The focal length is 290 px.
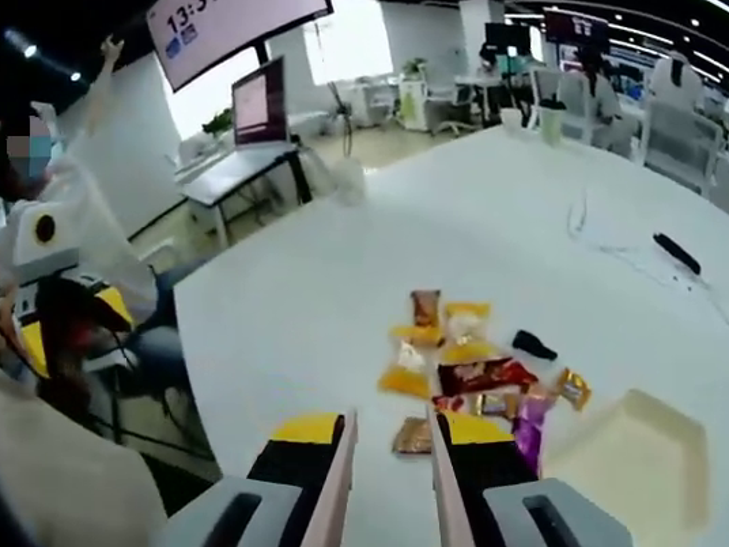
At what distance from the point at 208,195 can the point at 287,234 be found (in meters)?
0.25

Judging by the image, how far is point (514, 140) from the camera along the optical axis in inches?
29.34

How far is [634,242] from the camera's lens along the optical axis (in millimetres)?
324

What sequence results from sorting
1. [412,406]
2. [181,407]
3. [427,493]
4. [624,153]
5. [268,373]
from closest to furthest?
[427,493]
[412,406]
[268,373]
[181,407]
[624,153]

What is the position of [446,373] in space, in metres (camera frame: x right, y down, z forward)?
(0.076, 0.094, 0.252)

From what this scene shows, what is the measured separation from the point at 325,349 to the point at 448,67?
6.12 metres

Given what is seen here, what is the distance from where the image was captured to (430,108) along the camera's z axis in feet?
10.53

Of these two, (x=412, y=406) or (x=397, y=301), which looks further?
(x=397, y=301)

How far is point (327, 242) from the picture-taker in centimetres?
48.5

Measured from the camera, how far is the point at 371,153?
3196mm

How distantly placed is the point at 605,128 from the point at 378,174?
180.7cm

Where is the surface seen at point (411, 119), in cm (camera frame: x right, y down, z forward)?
(59.5, -211.5, 350.0)

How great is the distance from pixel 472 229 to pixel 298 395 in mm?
347

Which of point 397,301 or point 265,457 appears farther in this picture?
point 397,301

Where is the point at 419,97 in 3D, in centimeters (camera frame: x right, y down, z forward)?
(65.5, -228.7, 317.9)

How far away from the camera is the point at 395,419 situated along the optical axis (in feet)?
0.78

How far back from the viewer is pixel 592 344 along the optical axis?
234 millimetres

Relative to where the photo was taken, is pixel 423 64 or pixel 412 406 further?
pixel 423 64

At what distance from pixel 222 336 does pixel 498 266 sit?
15.56 inches

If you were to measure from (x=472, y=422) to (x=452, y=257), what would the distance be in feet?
1.04

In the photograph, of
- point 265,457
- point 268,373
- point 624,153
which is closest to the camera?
point 265,457

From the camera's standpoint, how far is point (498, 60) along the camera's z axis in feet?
8.74

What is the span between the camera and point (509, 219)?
43.2 cm
